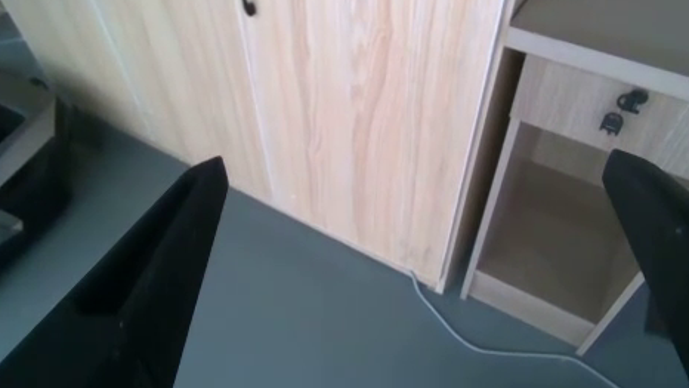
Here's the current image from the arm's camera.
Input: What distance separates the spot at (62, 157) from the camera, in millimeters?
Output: 1188 mm
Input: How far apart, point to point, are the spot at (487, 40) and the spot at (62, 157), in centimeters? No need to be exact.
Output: 102 cm
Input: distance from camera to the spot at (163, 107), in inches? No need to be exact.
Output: 46 in
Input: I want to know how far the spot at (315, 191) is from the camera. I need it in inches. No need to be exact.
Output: 42 in
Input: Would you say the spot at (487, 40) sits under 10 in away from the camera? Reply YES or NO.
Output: NO
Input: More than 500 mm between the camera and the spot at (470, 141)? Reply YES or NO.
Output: YES
